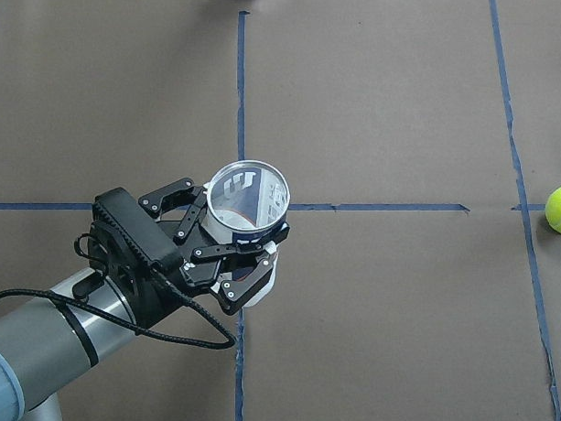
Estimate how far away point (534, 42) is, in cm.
100.2
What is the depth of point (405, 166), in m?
0.93
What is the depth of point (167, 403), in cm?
80.0
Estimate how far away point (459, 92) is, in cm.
97.5
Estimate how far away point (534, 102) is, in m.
0.97
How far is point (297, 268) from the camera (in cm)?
86.6
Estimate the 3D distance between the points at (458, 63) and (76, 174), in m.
0.60
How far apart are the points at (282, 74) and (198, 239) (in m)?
0.48
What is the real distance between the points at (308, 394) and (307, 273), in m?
0.16
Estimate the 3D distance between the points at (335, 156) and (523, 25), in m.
0.39
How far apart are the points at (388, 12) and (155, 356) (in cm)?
66.0
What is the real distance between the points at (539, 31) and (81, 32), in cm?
72.2
